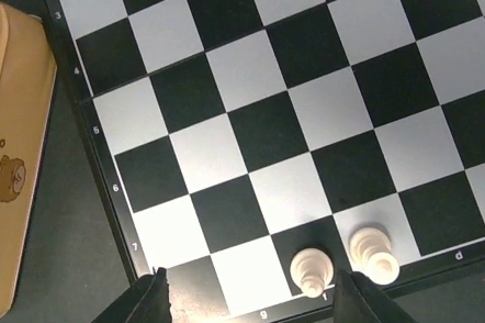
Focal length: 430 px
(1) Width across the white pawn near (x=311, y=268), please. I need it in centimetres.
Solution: 2.0 centimetres
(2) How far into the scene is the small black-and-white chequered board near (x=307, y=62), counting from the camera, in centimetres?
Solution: 20.6 centimetres
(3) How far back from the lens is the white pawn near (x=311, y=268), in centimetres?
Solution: 19.2 centimetres
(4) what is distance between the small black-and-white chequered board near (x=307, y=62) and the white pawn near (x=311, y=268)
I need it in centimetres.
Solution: 9.6 centimetres
